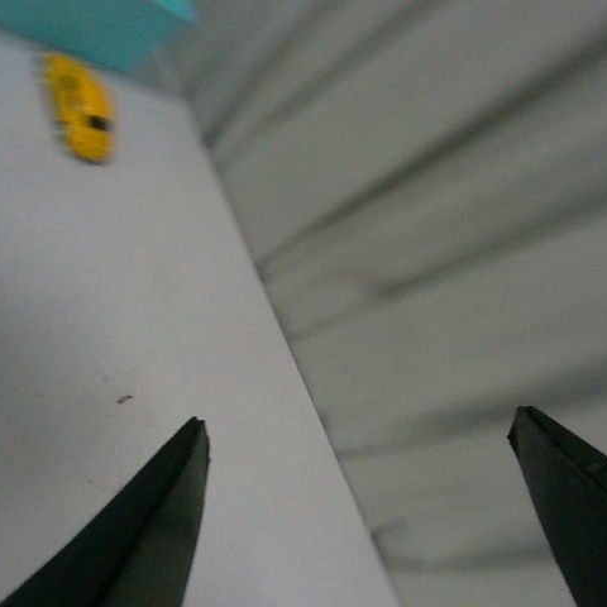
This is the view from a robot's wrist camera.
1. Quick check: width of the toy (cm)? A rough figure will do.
approximately 5 centimeters
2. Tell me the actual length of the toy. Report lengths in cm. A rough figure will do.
approximately 9 centimeters
